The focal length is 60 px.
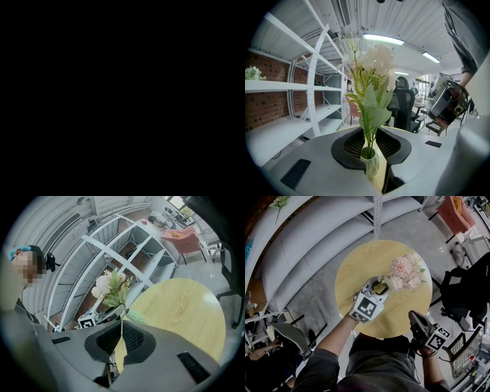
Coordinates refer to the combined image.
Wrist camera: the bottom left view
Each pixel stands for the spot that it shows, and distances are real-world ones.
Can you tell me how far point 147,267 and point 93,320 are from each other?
1.38 m

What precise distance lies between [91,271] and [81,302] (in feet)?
3.09

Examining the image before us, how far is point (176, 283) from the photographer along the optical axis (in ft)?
0.76

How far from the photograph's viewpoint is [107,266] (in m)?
1.39

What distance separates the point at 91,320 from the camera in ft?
0.56

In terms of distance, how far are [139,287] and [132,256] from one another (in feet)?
1.78

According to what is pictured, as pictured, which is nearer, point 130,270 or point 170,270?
point 130,270

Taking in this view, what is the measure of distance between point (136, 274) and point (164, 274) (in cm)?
82.5

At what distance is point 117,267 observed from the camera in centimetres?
136.1

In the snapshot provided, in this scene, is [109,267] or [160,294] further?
[109,267]

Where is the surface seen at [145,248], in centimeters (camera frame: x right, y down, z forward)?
(65.1, -126.3, 133.5)

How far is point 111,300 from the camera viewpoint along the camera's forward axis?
22.0 centimetres

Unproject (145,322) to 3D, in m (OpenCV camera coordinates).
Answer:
(0.114, 0.148, 0.258)

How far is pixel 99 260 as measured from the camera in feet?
2.83

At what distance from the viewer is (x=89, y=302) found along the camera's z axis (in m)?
1.42

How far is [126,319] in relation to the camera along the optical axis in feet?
1.59

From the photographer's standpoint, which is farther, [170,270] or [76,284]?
[170,270]
